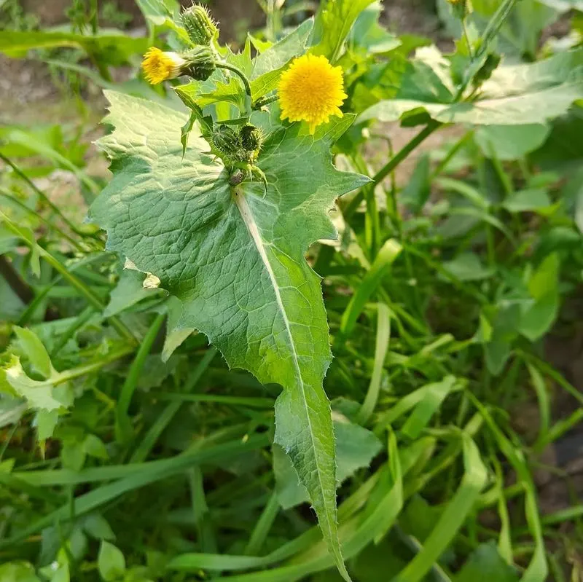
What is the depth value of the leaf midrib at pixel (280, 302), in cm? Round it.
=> 28 cm
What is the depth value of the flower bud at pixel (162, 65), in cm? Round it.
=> 27 cm
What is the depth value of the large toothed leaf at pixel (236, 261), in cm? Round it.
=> 29 cm
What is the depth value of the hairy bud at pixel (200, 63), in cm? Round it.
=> 27 cm
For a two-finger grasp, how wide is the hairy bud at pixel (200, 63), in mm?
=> 11 mm
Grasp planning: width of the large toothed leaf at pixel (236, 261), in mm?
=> 75 mm
